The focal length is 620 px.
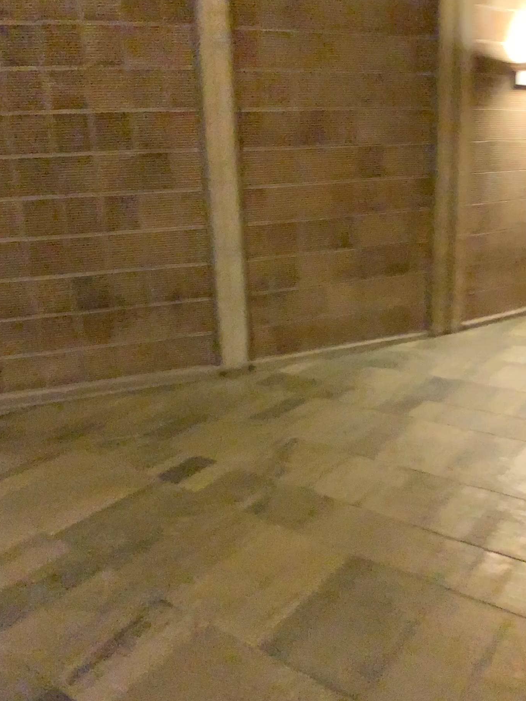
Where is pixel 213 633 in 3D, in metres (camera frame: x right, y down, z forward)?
(-0.16, 0.89, 1.95)

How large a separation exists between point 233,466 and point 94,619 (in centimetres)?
118

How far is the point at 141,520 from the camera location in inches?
104

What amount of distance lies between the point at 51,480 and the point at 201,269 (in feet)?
6.27

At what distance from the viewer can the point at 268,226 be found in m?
4.55

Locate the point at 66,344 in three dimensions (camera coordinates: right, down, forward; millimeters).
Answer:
(-1346, -40, 4207)

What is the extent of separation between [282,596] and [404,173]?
3.81m

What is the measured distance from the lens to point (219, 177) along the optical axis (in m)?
4.28

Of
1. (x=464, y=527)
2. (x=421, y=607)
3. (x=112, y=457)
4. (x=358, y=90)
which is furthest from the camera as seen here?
(x=358, y=90)

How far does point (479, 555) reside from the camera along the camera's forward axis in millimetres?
2287

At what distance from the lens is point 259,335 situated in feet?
15.6

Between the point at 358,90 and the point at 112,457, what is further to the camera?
the point at 358,90

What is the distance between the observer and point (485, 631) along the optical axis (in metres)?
1.92

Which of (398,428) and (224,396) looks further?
(224,396)

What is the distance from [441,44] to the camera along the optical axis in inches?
190

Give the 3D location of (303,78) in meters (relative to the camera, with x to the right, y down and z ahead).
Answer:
(0.29, -1.96, 4.42)

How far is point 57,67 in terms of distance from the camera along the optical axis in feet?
12.4

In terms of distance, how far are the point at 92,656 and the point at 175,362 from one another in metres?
2.76

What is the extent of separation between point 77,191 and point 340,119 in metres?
2.02

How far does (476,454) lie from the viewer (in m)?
3.09

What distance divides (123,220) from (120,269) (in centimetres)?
33

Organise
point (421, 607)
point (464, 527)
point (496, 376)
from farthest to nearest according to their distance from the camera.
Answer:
point (496, 376) > point (464, 527) > point (421, 607)

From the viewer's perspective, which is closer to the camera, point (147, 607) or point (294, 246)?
point (147, 607)
